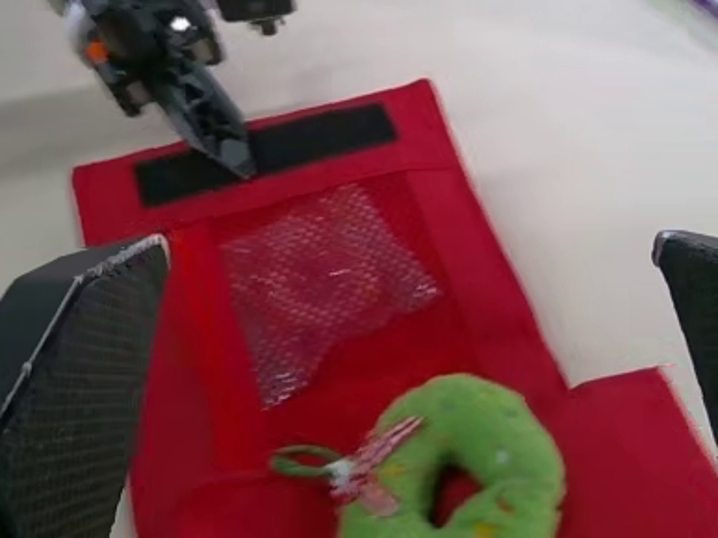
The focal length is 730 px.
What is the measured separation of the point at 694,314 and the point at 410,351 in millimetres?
211

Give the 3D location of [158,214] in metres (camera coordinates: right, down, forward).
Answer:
(-0.091, -0.025, 0.324)

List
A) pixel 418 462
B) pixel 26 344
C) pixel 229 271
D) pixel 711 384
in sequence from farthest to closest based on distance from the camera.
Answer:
pixel 229 271 > pixel 418 462 > pixel 711 384 > pixel 26 344

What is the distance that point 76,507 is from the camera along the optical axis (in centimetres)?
7.0

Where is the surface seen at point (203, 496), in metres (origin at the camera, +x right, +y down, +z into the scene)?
(-0.054, 0.078, 0.252)

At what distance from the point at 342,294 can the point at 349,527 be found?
4.25 inches

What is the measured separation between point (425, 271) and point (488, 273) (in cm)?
2.8

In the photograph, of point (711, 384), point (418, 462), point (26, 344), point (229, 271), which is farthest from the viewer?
point (229, 271)

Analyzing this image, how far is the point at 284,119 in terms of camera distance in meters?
0.351

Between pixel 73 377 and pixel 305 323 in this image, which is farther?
pixel 305 323

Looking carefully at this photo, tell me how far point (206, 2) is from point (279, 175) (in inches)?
4.04

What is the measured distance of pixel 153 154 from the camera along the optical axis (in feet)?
1.120

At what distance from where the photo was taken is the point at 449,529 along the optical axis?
225mm

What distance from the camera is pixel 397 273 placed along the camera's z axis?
31.9 centimetres

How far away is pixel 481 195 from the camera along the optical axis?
0.383 m

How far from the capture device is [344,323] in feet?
0.999

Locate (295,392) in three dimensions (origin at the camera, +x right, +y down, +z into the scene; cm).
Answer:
(-2.5, 4.8, 28.6)

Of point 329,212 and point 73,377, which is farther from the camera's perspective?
point 329,212

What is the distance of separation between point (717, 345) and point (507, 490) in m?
0.153

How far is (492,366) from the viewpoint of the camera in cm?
29.9

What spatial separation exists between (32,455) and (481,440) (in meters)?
0.194

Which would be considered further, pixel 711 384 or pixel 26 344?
pixel 711 384

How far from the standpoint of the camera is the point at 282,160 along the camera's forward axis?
34.1 cm
